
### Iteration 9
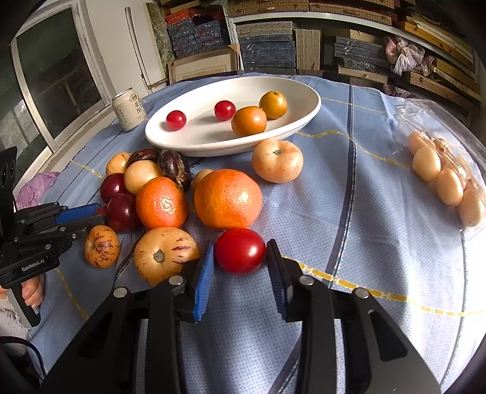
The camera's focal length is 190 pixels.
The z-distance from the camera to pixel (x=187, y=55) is 46.5 inches.
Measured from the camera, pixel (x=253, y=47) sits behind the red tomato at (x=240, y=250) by 34.8 inches.
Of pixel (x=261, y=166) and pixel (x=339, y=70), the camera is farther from pixel (x=339, y=70).

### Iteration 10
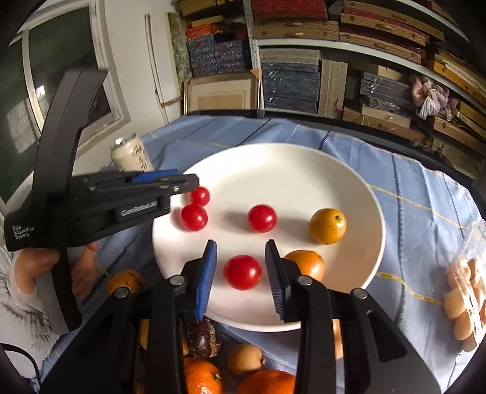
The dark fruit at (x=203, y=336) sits 4.1 inches from the camera.
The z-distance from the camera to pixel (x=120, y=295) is 2.3 inches.
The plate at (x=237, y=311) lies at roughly 5.0 inches from the camera.
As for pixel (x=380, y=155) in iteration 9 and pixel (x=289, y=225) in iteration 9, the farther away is pixel (x=380, y=155) in iteration 9.
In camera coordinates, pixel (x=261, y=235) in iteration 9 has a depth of 5.3 inches.
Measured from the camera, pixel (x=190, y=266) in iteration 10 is 3.6 inches away.
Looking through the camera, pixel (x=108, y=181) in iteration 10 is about 5.7 inches away.
